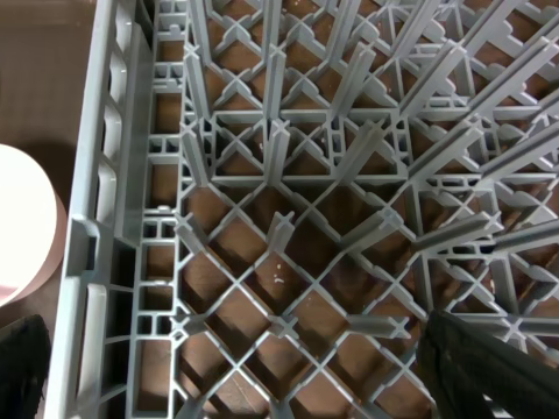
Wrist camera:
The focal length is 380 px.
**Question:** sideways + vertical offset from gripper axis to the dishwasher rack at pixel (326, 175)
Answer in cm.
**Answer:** Right: 7.3 centimeters, down: 2.6 centimeters.

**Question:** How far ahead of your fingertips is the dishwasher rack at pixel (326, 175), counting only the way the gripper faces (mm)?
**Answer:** 201 millimeters.

